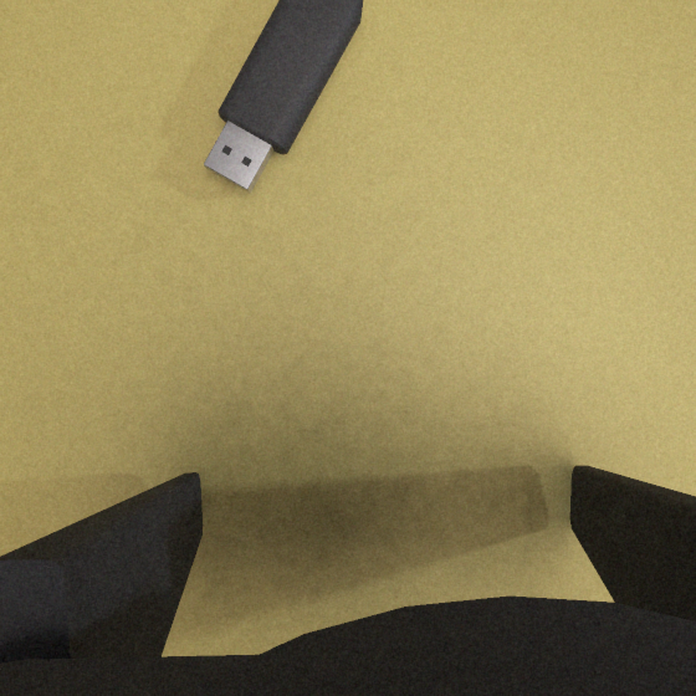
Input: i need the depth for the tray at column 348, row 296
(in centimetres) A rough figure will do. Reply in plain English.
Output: Its depth is about 15 cm.
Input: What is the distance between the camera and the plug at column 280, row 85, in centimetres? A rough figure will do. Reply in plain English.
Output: Approximately 14 cm.
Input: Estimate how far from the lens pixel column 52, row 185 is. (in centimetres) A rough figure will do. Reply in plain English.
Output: About 15 cm from the camera.
